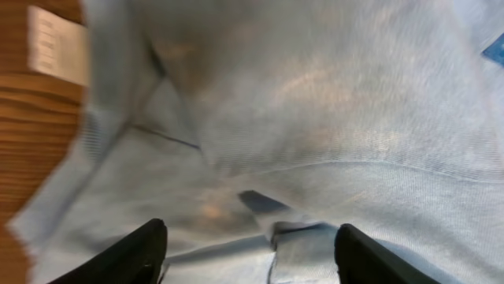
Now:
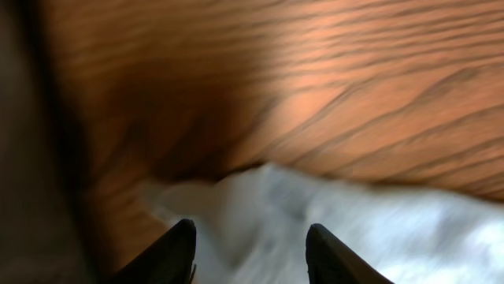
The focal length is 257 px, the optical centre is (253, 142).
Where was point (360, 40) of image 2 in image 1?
out of view
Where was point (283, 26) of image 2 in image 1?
out of view
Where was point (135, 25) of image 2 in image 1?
out of view
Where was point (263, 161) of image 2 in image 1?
out of view
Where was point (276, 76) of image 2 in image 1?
out of view
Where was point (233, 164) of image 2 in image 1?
out of view
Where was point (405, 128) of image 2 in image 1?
out of view
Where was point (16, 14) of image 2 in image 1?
out of view
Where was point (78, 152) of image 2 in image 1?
out of view
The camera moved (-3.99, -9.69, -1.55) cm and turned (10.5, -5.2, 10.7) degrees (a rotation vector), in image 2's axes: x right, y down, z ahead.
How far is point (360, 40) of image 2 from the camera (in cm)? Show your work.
In image 1: out of view, so can't triangulate
Depth by eye ~ 10.4 cm
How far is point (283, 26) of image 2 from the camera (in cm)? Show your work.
In image 1: out of view, so can't triangulate
Depth by eye ~ 10.2 cm
